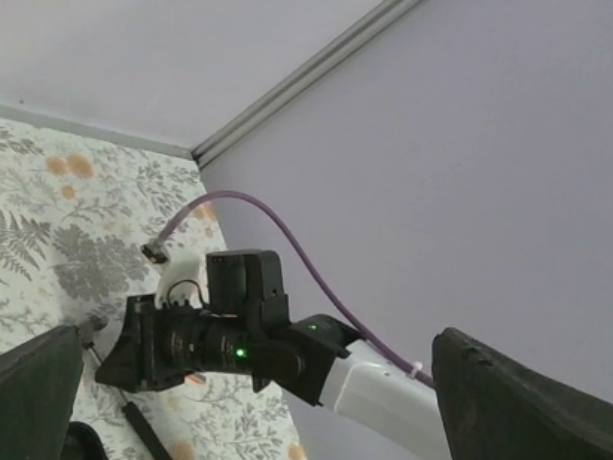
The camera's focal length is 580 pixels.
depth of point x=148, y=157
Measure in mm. Around 907 mm.
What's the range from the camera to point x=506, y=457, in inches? I'd estimate 4.1 in.
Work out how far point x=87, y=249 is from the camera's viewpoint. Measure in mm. 710 mm or so.
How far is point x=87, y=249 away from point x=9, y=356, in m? Around 0.632 m.
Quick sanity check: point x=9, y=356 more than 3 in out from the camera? yes
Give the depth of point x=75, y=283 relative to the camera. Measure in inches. I'd say 26.3 in.
